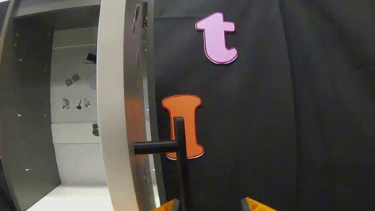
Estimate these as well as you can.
Operator: Compute the depth of the grey shoe cabinet near (x=21, y=123) in camera coordinates. Round it.
Robot: 52 cm
Operator: Determine whether the white shelf near (x=73, y=203) is positioned farther from the camera than the spot at pixel (x=166, y=46).
Robot: Nope
Operator: Compare the spot at pixel (x=231, y=130) with the spot at pixel (x=367, y=136): which one is closer to the camera?
Robot: The spot at pixel (x=367, y=136)
Operator: closer to camera: the spot at pixel (x=94, y=155) or the spot at pixel (x=221, y=157)?
Robot: The spot at pixel (x=94, y=155)
Operator: distance from camera to the spot at pixel (x=94, y=38)? Round it.
Robot: 75 cm
Operator: What's the depth to the spot at pixel (x=59, y=81)? Round it.
Robot: 73 cm
